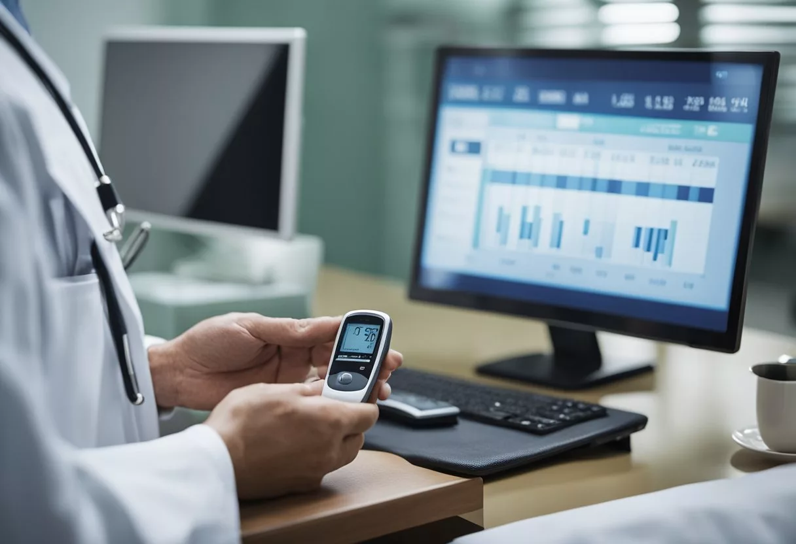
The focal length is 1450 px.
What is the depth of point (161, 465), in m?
1.48
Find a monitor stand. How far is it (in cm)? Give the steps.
Pixel: (566, 363)
Opposite edges: (476, 368), (651, 362)
Apparent size = √((651 − 476)² + (368 − 362)²) = 175 px
True size ≈ 25.3 cm
Depth = focal length × true size / apparent size = 1450 × 25.3 / 175 = 209.6 cm
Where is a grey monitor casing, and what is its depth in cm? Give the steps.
Pixel: (195, 121)
Opposite edges: (126, 204), (275, 29)
Apparent size = √((275 − 126)² + (204 − 29)²) = 230 px
True size ≈ 39.6 cm
Depth = focal length × true size / apparent size = 1450 × 39.6 / 230 = 249.7 cm
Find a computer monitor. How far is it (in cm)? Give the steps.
Pixel: (594, 197)
Opposite edges: (419, 228), (763, 165)
Apparent size = √((763 − 419)² + (228 − 165)²) = 350 px
True size ≈ 48.7 cm
Depth = focal length × true size / apparent size = 1450 × 48.7 / 350 = 201.8 cm
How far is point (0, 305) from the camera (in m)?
1.40
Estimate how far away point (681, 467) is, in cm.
175.5
